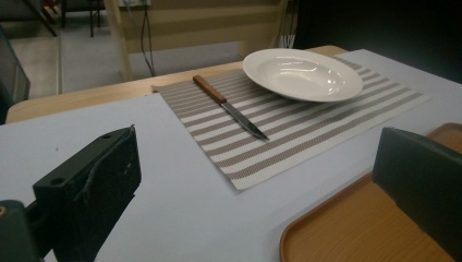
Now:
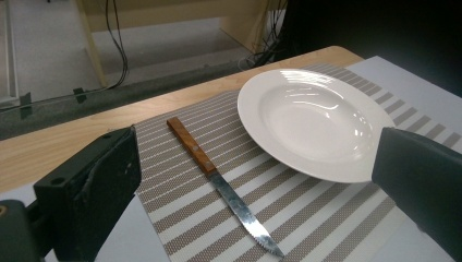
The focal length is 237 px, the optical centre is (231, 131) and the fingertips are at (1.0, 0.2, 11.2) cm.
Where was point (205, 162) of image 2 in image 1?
[219, 95]
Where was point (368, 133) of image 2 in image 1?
[339, 80]
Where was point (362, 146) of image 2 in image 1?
[334, 88]
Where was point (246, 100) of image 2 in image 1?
[249, 64]
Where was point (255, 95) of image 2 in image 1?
[256, 62]
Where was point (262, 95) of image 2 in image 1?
[261, 63]
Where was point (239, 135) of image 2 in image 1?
[246, 87]
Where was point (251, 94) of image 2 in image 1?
[252, 61]
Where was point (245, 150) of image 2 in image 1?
[250, 93]
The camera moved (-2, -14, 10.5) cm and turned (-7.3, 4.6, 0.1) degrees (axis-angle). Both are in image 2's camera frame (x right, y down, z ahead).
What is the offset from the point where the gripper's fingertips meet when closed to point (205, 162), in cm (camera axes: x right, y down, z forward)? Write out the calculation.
Same point in image 1: (219, 95)
Lens distortion: small
Without the rotation = (219, 95) rotated by (7.3, -4.6, -0.1) degrees = (199, 63)
Disparity in y = 63 - 162 = -99 px
Pixels from centre = 63 - 131 = -68 px
Depth = (focal length · move down - pixels from centre · move ahead) / disparity = (237 · (-14) - (-68) · 10.5) / (-99) = (-3318 - (-714)) / (-99) = -2604 / (-99) = 26.3 cm
Right of the camera = (x - centre x) · depth / focal length = (205 - 231) · 26.3 / 237 = -2.9 cm
Down from the camera = (y - centre y) · depth / focal length = (162 - 131) · 26.3 / 237 = 3.4 cm
Offset = (right, down, depth) - fingertips = (-2.9, 3.4, 26.3) - (1.0, 0.2, 11.2) = (-3.9, 3.2, 15.1) cm
Between the fingers? no
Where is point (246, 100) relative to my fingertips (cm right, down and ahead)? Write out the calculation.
Same point in image 1: (249, 64)
Lens distortion: small
Without the rotation = (249, 64) rotated by (7.3, -4.6, -0.1) degrees = (230, 30)
Disparity in y = 30 - 100 = -70 px
Pixels from centre = 30 - 131 = -101 px
Depth = (focal length · move down - pixels from centre · move ahead) / disparity = (237 · (-14) - (-101) · 10.5) / (-70) = (-3318 - (-1060.5)) / (-70) = -2257.5 / (-70) = 32.2 cm
Right of the camera = (x - centre x) · depth / focal length = (246 - 231) · 32.2 / 237 = 2.0 cm
Down from the camera = (y - centre y) · depth / focal length = (100 - 131) · 32.2 / 237 = -4.2 cm
Offset = (right, down, depth) - fingertips = (2.0, -4.2, 32.2) - (1.0, 0.2, 11.2) = (1.0, -4.4, 21.0) cm
Between the fingers? no
